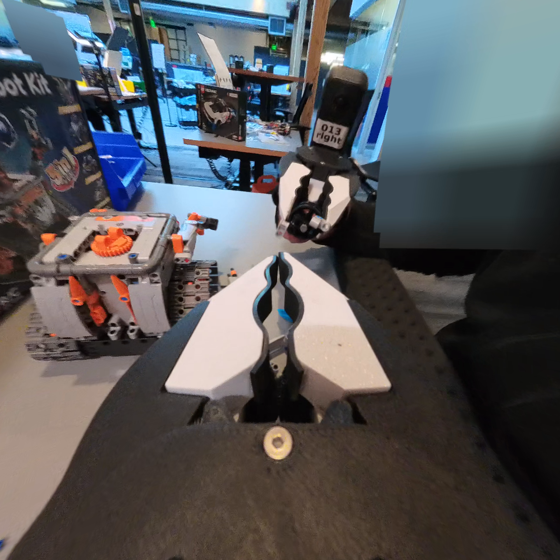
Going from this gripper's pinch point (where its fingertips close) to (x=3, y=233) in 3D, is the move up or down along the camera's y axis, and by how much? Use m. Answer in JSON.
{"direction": "up", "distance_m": 0.034}

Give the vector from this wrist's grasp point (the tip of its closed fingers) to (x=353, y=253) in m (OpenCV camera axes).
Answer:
(0.125, -0.031, 0.251)

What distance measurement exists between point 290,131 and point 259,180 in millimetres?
482

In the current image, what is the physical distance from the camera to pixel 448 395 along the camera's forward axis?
0.226 meters

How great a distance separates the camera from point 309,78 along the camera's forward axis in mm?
3175

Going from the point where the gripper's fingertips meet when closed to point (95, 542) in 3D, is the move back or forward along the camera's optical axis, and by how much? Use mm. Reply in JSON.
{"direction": "back", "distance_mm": 114}

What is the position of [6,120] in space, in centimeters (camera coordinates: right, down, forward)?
(-28.1, -16.3, 24.1)

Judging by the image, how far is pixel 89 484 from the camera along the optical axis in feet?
0.153

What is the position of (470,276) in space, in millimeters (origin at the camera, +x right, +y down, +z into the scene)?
(1415, -25, 1750)

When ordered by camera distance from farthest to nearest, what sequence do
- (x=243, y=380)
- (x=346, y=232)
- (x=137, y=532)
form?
(x=346, y=232)
(x=243, y=380)
(x=137, y=532)

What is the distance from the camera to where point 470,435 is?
7.89 inches

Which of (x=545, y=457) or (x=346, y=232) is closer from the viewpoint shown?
(x=545, y=457)

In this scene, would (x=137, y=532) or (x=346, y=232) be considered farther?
(x=346, y=232)

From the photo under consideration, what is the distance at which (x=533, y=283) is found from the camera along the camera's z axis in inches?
9.02

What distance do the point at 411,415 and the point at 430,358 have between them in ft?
0.803

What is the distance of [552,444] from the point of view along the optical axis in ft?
0.566

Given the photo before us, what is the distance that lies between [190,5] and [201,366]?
25.675 ft

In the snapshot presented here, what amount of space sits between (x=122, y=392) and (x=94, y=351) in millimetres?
211

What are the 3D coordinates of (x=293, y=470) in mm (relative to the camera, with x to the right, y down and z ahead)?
(3, 37, 45)

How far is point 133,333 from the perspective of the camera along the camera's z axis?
21.4cm

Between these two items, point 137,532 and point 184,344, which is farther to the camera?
point 184,344

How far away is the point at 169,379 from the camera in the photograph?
6.6 centimetres

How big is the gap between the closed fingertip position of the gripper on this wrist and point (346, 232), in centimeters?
26.6

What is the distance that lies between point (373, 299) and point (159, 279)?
260 mm

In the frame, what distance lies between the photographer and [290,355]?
73 mm

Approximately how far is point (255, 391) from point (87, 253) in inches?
7.91

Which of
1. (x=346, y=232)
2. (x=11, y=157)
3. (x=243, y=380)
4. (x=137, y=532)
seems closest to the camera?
(x=137, y=532)
